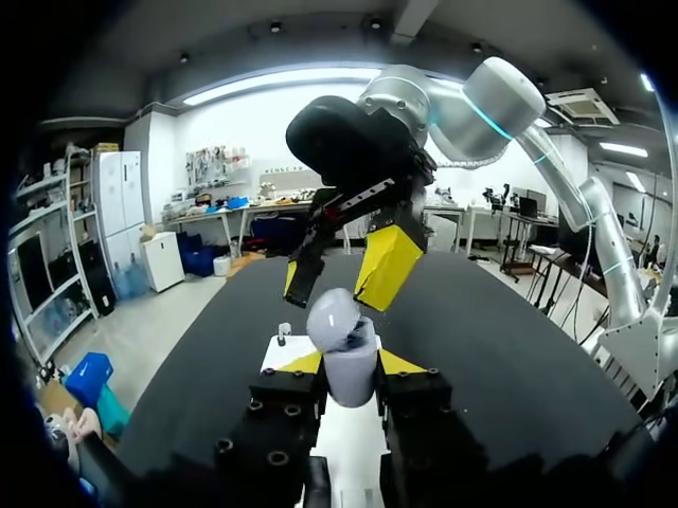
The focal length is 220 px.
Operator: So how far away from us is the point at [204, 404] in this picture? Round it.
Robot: 0.18 meters
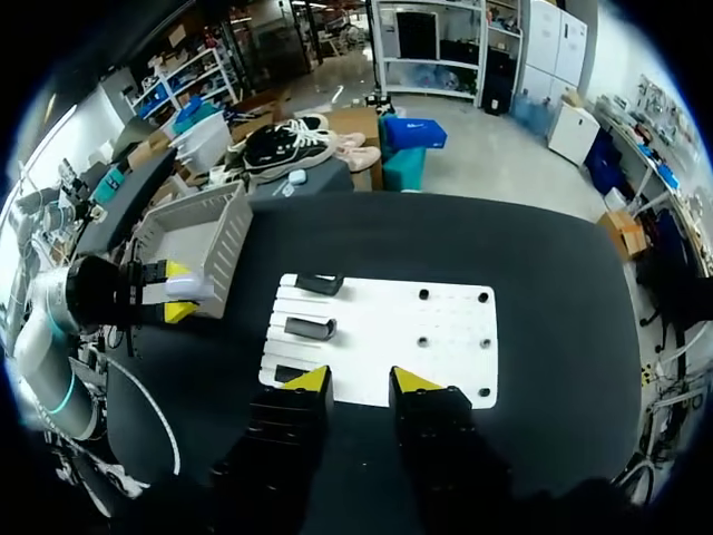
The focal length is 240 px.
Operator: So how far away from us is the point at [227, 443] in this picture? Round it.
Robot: 0.23 meters
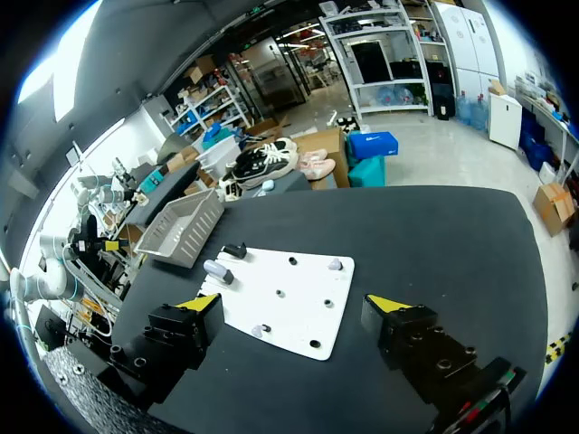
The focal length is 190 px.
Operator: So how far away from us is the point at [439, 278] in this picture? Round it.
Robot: 0.21 meters
